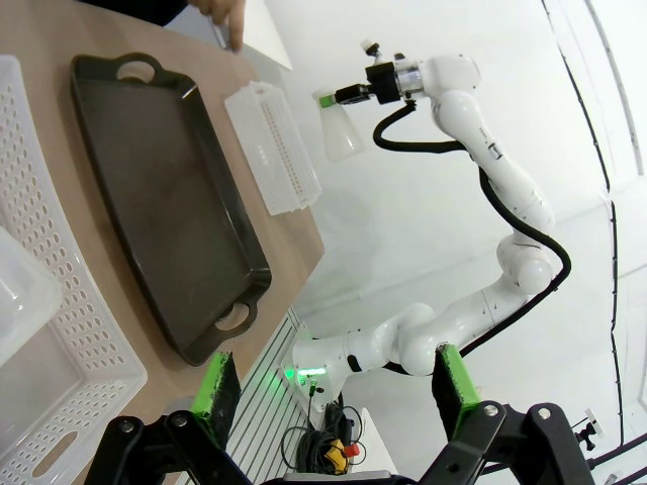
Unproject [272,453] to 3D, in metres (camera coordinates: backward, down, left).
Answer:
(-0.720, 0.455, 0.112)

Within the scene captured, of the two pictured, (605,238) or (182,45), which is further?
(605,238)

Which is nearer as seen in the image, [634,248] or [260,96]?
[260,96]

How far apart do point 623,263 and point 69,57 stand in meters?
2.167

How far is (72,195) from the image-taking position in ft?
1.012

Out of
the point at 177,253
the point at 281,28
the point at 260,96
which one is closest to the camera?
the point at 177,253

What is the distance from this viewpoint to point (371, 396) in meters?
1.893

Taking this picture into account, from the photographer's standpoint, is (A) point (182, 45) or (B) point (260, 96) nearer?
(A) point (182, 45)

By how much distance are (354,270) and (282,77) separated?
0.945 m

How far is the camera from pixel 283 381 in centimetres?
88.7

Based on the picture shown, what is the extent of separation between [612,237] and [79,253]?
1.988m

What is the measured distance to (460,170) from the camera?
4.923 feet

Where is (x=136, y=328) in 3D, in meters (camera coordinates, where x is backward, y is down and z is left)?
(-0.345, 0.085, 0.195)

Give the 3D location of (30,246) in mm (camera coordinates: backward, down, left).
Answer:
(-227, -1, 234)

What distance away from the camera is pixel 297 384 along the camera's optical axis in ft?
3.012

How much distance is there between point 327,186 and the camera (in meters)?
1.630

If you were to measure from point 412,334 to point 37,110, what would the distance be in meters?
0.858

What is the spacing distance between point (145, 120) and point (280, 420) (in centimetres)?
70.6

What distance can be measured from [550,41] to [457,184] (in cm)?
80.0

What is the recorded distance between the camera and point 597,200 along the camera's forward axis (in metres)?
1.377

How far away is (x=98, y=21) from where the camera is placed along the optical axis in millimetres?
387

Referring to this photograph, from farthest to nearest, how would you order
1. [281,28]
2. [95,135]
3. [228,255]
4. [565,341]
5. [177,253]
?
[565,341] → [281,28] → [228,255] → [177,253] → [95,135]

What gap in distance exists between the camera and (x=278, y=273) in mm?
728
